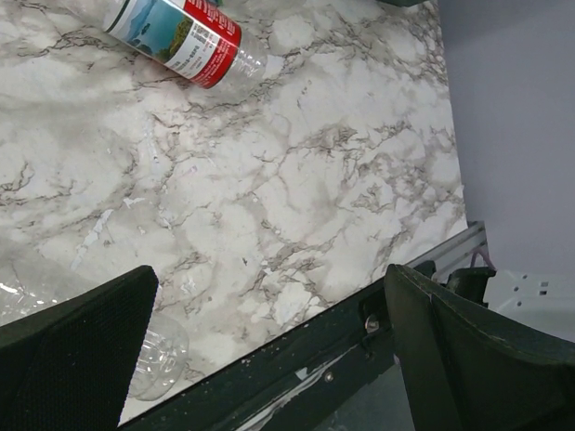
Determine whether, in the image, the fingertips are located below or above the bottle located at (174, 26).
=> below
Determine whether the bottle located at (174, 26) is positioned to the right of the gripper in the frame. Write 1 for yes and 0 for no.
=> 0
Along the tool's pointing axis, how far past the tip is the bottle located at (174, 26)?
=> 229 mm
